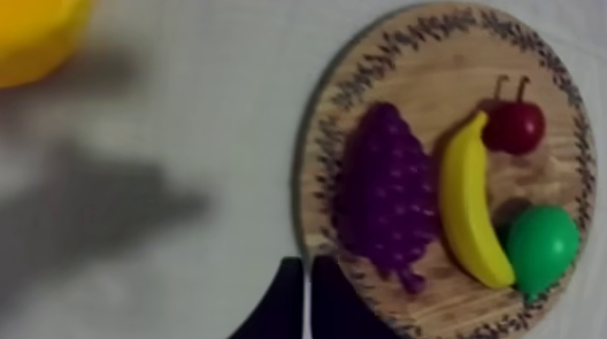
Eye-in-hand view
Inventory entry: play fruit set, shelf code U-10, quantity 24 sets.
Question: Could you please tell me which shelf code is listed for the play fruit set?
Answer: The shelf code listed for the play fruit set is U-10.

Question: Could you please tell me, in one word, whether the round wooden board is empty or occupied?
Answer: Occupied

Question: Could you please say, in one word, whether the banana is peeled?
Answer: No

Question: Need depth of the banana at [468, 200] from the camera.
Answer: Approximately 327 mm.

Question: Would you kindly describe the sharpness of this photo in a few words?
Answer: Soft and somewhat blurry

